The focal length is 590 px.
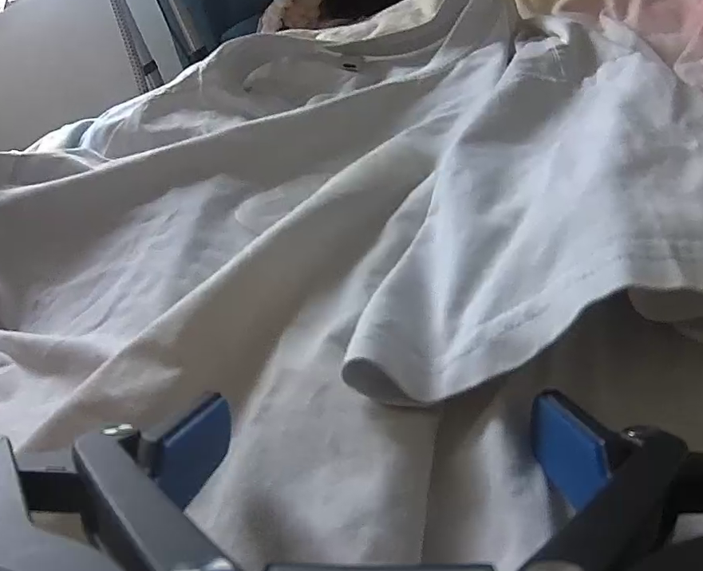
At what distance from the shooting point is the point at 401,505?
0.14 metres

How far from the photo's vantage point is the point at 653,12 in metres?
0.36

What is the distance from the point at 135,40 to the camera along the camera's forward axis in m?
1.19

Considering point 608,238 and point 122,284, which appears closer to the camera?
point 608,238

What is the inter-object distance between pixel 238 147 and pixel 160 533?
288mm

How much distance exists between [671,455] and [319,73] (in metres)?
0.41

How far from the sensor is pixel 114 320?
0.24 m

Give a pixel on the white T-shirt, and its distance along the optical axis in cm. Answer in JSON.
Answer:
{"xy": [313, 225], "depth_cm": 24.2}

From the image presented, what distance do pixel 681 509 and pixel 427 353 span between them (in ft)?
0.33

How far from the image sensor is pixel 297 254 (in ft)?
0.77

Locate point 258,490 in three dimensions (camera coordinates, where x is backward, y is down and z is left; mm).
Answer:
(-157, 57, 26)

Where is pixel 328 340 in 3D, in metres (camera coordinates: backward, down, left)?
(-0.199, 0.018, 0.008)

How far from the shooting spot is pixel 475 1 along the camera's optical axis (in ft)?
1.24

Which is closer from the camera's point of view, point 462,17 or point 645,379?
point 645,379

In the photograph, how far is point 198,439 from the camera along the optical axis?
4.60 inches

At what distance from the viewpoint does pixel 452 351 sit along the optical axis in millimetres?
170

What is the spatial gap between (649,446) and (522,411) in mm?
61

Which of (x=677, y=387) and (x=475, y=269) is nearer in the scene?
(x=677, y=387)
